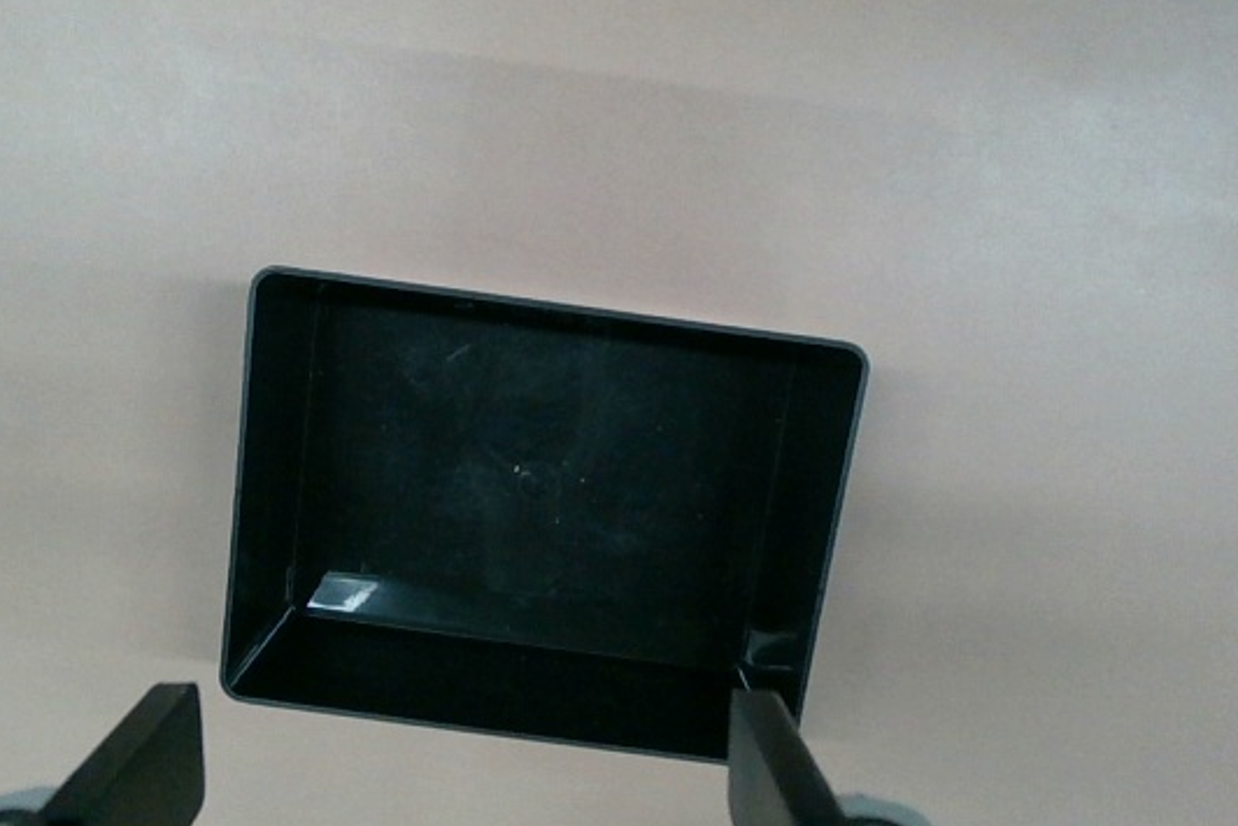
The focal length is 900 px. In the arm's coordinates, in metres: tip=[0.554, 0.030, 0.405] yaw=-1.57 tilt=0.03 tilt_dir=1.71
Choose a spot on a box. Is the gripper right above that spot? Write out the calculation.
Box: pixel (541, 499)
Spot straight below the gripper: (532, 402)
Offset right in the picture ≈ 0.005 m
Offset up in the picture ≈ -0.062 m
Picture right, in the arm's axes = (cos(yaw), sin(yaw)) = (cos(-1.57), sin(-1.57)) = (0.001, -1.000)
Picture up, in the arm's axes = (-sin(yaw), cos(yaw)) = (1.000, 0.001)
Move = offset right · picture right + offset up · picture up = 0.005 · (0.001, -1.000) + (-0.062) · (1.000, 0.001) = (-0.062, -0.005) m
Goal = tip + move = (0.554, 0.030) + (-0.062, -0.005) = (0.492, 0.025) m
Distance to move = √((-0.062)² + (-0.005)²) = 0.062 m
Lined up (within 0.02 m)? 0.062 ≥ 0.02, so no
